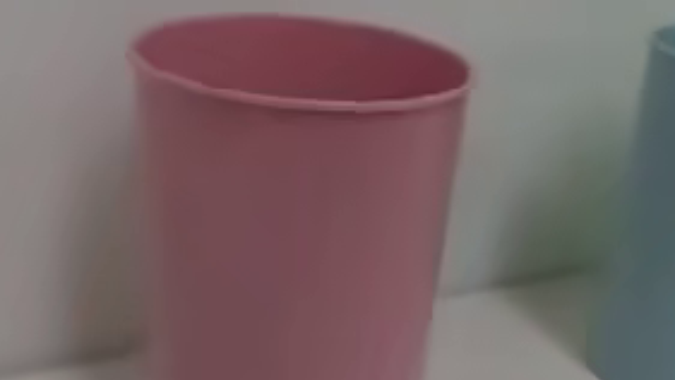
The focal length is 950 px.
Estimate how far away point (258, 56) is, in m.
0.518
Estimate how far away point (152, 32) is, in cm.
46.4
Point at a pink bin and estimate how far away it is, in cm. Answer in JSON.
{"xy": [296, 220], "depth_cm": 40.5}
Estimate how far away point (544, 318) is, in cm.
71.8
